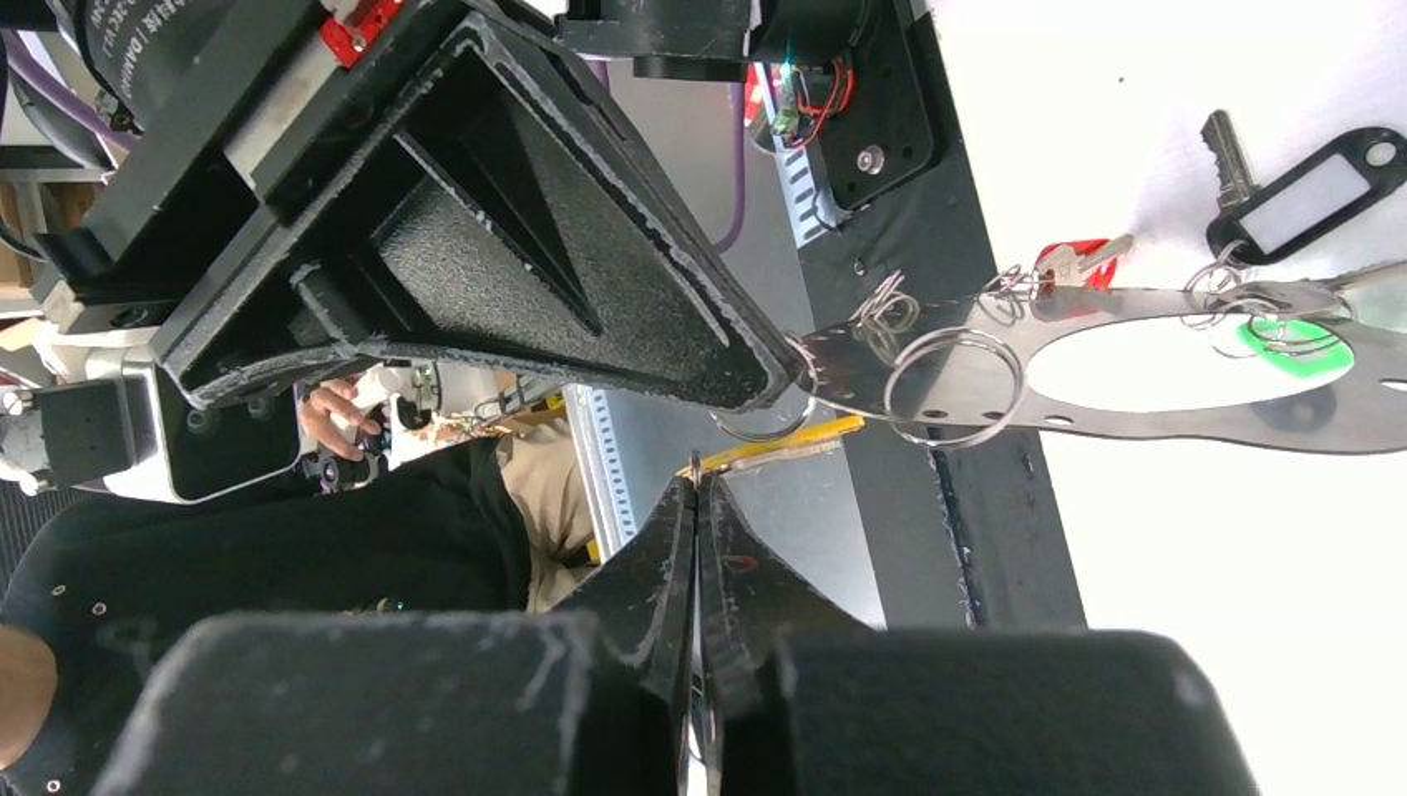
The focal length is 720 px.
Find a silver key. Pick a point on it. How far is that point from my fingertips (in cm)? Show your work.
Where the fingertips would meet: pixel (699, 490), depth ≈ 14.9 cm
Silver key: pixel (1218, 133), depth ≈ 23.4 cm
Forward = object depth - fingertip depth = 23.4 - 14.9 = 8.5 cm
Right of the fingertips ≈ 17.0 cm
Down from the fingertips ≈ -10.7 cm
Distance = √(forward² + right² + down²) = √(8.5² + 17.0² + (-10.7)²) = 21.8 cm
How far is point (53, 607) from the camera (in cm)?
79.5
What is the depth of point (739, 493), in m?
0.526
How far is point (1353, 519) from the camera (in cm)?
22.2
